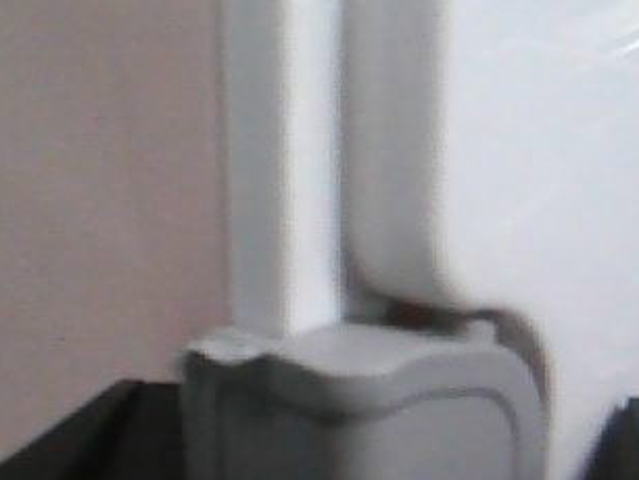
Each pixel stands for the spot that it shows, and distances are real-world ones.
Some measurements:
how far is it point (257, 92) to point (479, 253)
2.5 cm.
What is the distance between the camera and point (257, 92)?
8.7 cm.
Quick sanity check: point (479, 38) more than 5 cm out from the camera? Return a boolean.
True
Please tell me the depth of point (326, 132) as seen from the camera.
8.9 cm.
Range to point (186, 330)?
10.1 cm.
